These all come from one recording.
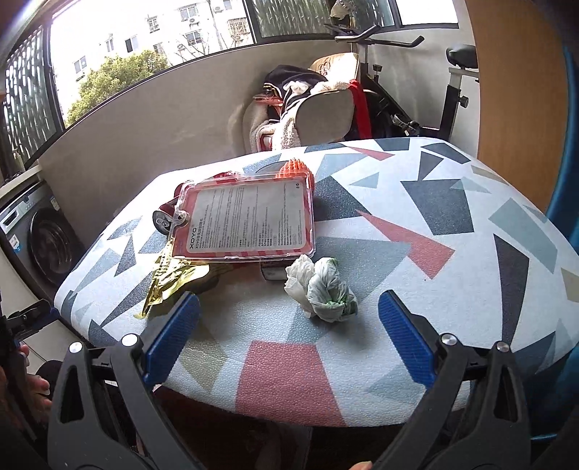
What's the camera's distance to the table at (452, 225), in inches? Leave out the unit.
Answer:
8.7
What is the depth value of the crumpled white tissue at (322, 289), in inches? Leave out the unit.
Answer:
6.2
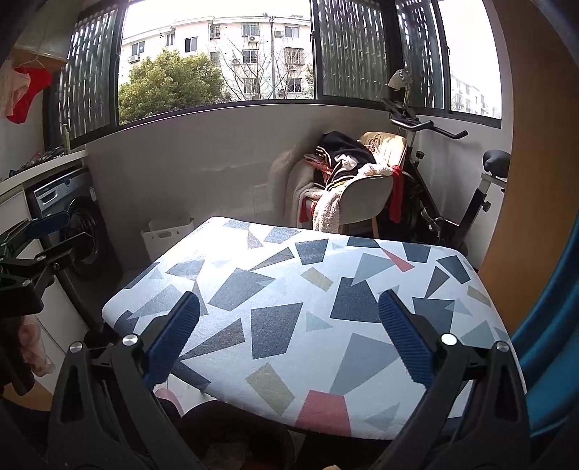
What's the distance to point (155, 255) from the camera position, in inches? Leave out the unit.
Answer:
46.1
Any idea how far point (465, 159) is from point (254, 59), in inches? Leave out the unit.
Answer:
60.8
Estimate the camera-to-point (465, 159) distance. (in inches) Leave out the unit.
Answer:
38.8
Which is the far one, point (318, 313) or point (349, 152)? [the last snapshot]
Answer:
point (349, 152)
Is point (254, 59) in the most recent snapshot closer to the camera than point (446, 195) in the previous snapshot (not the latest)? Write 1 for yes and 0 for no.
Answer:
0
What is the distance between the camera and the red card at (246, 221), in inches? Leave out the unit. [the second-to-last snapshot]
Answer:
9.1
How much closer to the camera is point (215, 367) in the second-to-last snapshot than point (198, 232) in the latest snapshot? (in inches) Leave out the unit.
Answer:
23.9
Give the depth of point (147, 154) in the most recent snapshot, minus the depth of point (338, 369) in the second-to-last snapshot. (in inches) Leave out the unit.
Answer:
37.5
